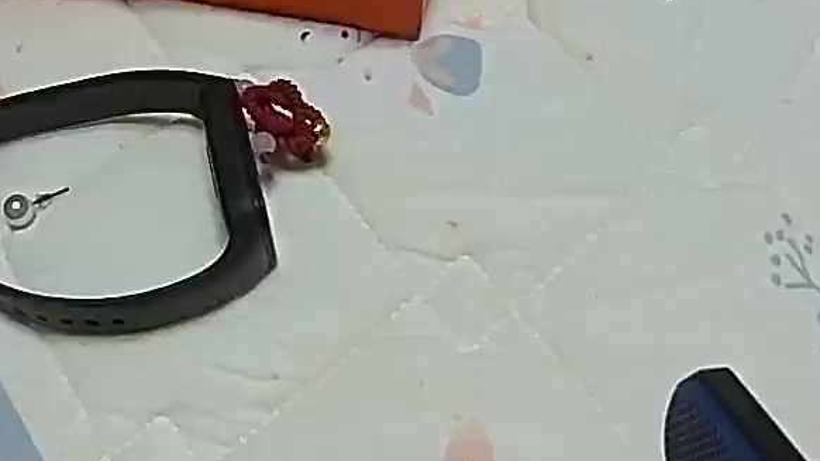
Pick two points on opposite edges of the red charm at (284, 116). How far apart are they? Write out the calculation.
Actual size ≈ 2.1 cm
Edges: (273, 81), (301, 165)
Size in the image = sqrt((301 - 273)^2 + (165 - 81)^2) = 89 px
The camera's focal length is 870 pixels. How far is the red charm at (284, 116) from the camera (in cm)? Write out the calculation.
Distance = focal length * actual size / size in the image = 870 * 2.1 / 89 = 20.5 cm
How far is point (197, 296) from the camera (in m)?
0.182
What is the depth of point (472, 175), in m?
0.208
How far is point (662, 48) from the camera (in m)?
0.233
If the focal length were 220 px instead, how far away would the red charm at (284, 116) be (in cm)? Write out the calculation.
Distance = focal length * actual size / size in the image = 220 * 2.1 / 89 = 5.2 cm
